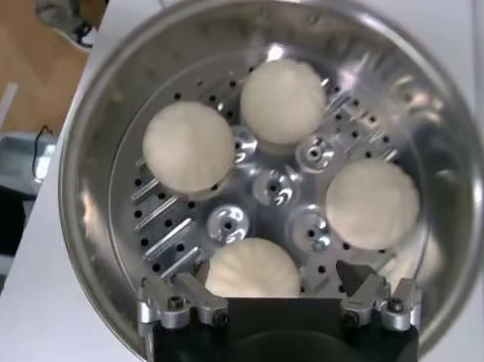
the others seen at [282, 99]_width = 72mm
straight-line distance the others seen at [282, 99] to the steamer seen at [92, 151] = 152mm
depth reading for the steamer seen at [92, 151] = 247mm
